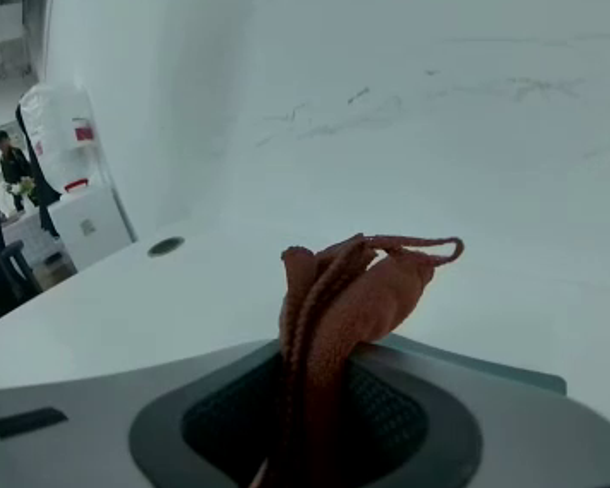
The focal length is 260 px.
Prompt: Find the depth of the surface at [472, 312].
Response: 183 millimeters

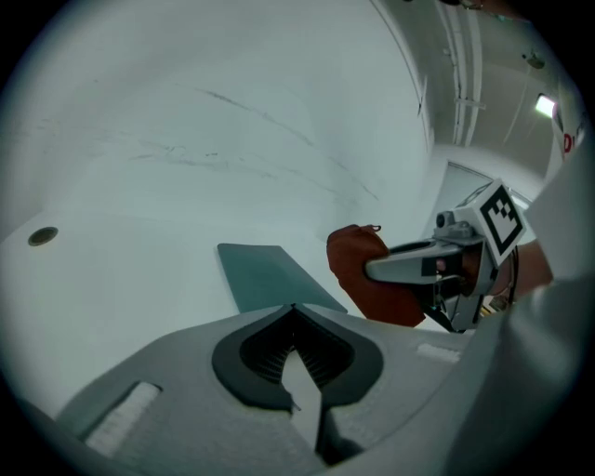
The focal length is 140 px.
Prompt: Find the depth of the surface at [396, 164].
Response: 814 millimeters

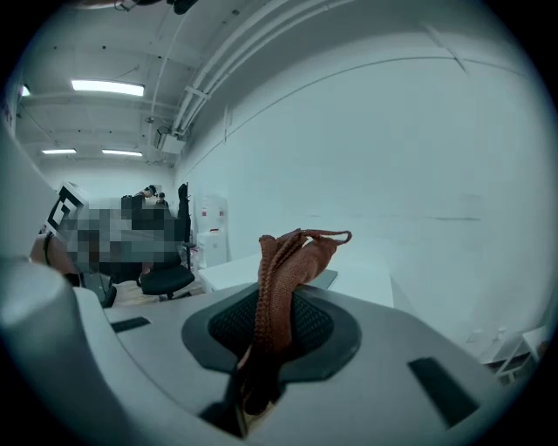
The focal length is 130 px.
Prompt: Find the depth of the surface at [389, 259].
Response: 574 millimeters

